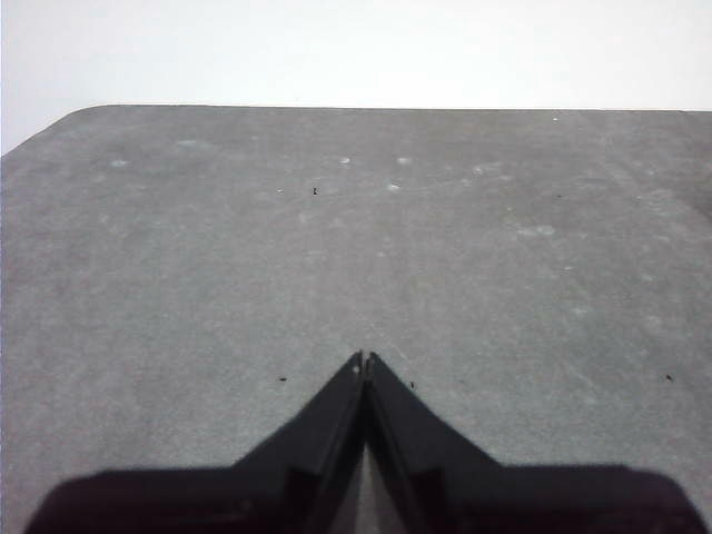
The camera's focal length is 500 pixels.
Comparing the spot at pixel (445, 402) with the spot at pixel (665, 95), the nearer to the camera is the spot at pixel (445, 402).
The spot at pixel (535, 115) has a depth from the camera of 27.2 inches.
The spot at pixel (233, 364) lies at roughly 11.4 inches from the camera.
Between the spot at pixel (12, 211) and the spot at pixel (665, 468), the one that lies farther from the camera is the spot at pixel (12, 211).
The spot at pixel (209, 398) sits 10.5 inches from the camera.
